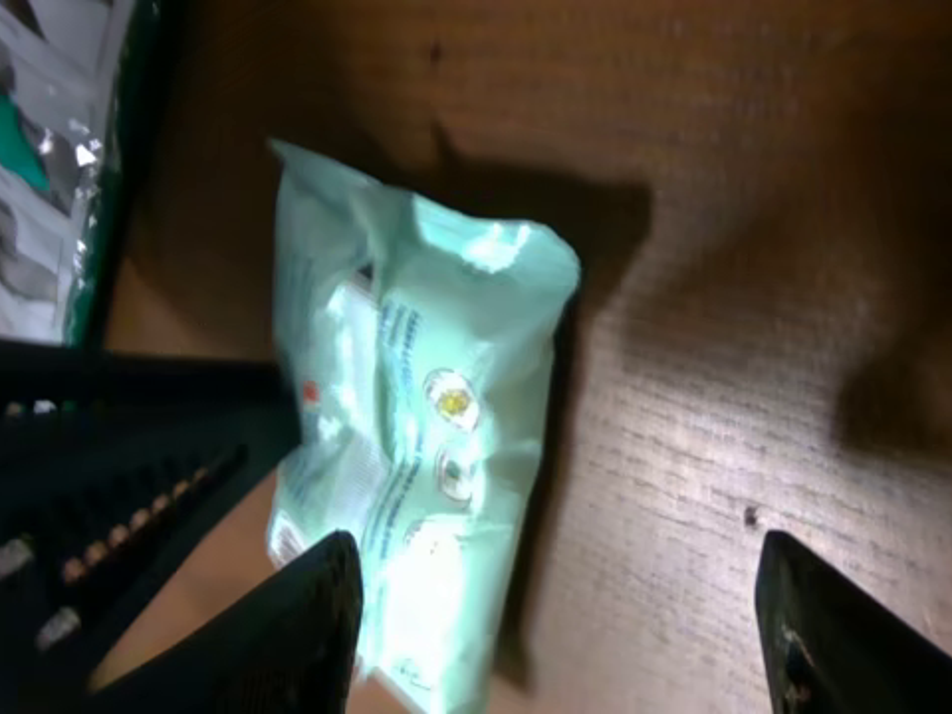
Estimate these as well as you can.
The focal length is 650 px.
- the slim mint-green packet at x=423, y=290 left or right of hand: left
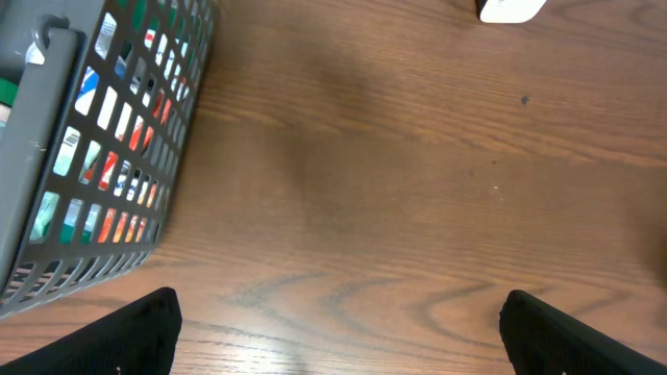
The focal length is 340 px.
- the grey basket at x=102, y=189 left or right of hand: left
